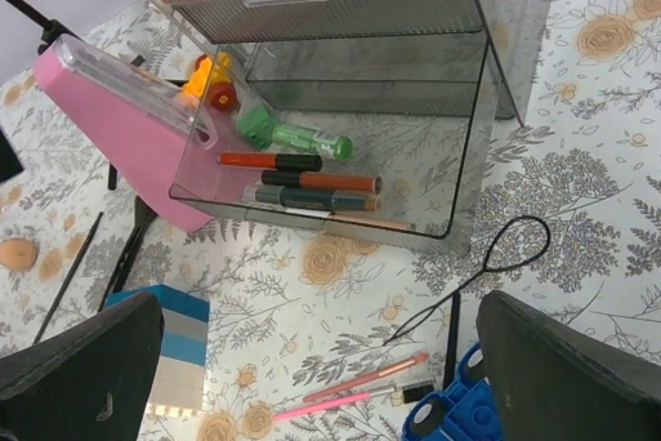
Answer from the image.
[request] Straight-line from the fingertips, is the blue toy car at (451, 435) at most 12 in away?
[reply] Yep.
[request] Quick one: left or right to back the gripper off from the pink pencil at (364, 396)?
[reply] Left.
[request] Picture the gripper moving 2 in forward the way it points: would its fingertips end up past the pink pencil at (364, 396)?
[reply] Nope.
